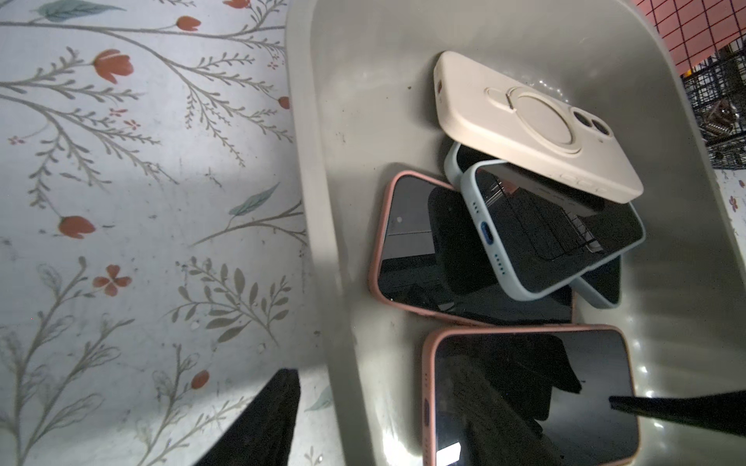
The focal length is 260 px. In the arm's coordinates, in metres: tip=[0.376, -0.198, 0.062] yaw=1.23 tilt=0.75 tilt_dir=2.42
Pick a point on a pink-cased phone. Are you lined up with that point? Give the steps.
Pink-cased phone: pixel (441, 334)
Spot straight below the gripper: (343, 352)
Offset right in the picture ~ 0.042 m
Offset up in the picture ~ 0.011 m
Picture right, in the arm's axes = (cos(yaw), sin(yaw)) = (cos(1.23), sin(1.23)) = (0.334, 0.942)
Picture up, in the arm's axes = (-sin(yaw), cos(yaw)) = (-0.942, 0.334)
Move = offset right * picture right + offset up * picture up = 0.042 * (0.334, 0.942) + 0.011 * (-0.942, 0.334) = (0.004, 0.043) m
Goal = tip + move = (0.376, -0.198) + (0.004, 0.043) = (0.380, -0.155) m
Length of the move = sqrt(0.004**2 + 0.043**2) = 0.043 m
Lined up (within 0.02 m)? 0.043 >= 0.02, so no
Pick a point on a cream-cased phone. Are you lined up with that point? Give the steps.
Cream-cased phone: pixel (495, 115)
Spot straight below the gripper: (343, 352)
Offset right in the picture ~ 0.079 m
Offset up in the picture ~ 0.125 m
Picture right, in the arm's axes = (cos(yaw), sin(yaw)) = (cos(1.23), sin(1.23)) = (0.334, 0.942)
Picture up, in the arm's axes = (-sin(yaw), cos(yaw)) = (-0.942, 0.334)
Move = offset right * picture right + offset up * picture up = 0.079 * (0.334, 0.942) + 0.125 * (-0.942, 0.334) = (-0.091, 0.116) m
Goal = tip + move = (0.376, -0.198) + (-0.091, 0.116) = (0.285, -0.082) m
Length of the move = sqrt((-0.091)**2 + 0.116**2) = 0.147 m
Lined up (within 0.02 m)? 0.147 >= 0.02, so no
